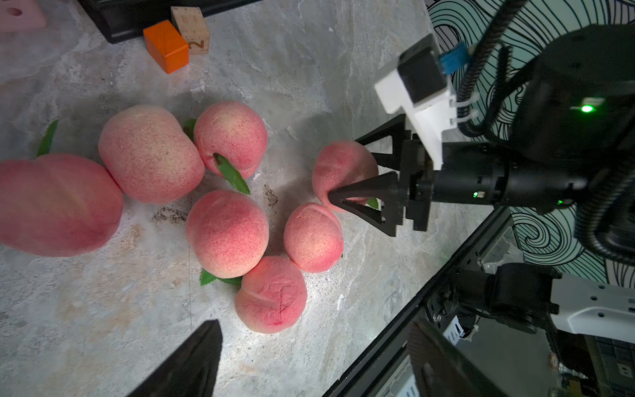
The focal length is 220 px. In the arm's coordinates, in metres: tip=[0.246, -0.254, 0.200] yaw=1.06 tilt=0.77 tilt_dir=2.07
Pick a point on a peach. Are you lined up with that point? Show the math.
Peach: pixel (272, 294)
Where the gripper would land, going straight down: (245, 277)
Gap right in the image ≈ 0.022 m
Gap up in the image ≈ -0.012 m
Image right, in the arm's axes = (cos(yaw), sin(yaw)) = (cos(1.06), sin(1.06)) = (0.489, 0.872)
Image up, in the arm's axes = (-sin(yaw), cos(yaw)) = (-0.872, 0.489)
Move = gap right × image right + gap up × image up = 0.022 × (0.489, 0.872) + (-0.012) × (-0.872, 0.489) = (0.021, 0.013) m
New position = tip + move = (0.246, -0.254) + (0.021, 0.013) = (0.267, -0.241) m
Length of the move = √(0.021² + 0.013²) = 0.025 m
Lined up (within 0.02 m)? 0.025 ≥ 0.02, so no
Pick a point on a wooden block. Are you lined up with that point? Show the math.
Wooden block: pixel (188, 21)
Where the gripper would land, going straight down: (245, 277)
Gap right in the image ≈ -0.071 m
Gap up in the image ≈ 0.257 m
Image right, in the arm's axes = (cos(yaw), sin(yaw)) = (cos(1.06), sin(1.06)) = (0.489, 0.872)
Image up, in the arm's axes = (-sin(yaw), cos(yaw)) = (-0.872, 0.489)
Move = gap right × image right + gap up × image up = -0.071 × (0.489, 0.872) + 0.257 × (-0.872, 0.489) = (-0.259, 0.064) m
New position = tip + move = (0.246, -0.254) + (-0.259, 0.064) = (-0.013, -0.190) m
Length of the move = √((-0.259)² + 0.064²) = 0.267 m
Lined up (within 0.02 m)? 0.267 ≥ 0.02, so no
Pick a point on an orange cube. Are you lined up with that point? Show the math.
Orange cube: pixel (166, 44)
Where the gripper would land, going straight down: (245, 277)
Gap right in the image ≈ -0.089 m
Gap up in the image ≈ 0.225 m
Image right, in the arm's axes = (cos(yaw), sin(yaw)) = (cos(1.06), sin(1.06)) = (0.489, 0.872)
Image up, in the arm's axes = (-sin(yaw), cos(yaw)) = (-0.872, 0.489)
Move = gap right × image right + gap up × image up = -0.089 × (0.489, 0.872) + 0.225 × (-0.872, 0.489) = (-0.240, 0.032) m
New position = tip + move = (0.246, -0.254) + (-0.240, 0.032) = (0.006, -0.222) m
Length of the move = √((-0.240)² + 0.032²) = 0.242 m
Lined up (within 0.02 m)? 0.242 ≥ 0.02, so no
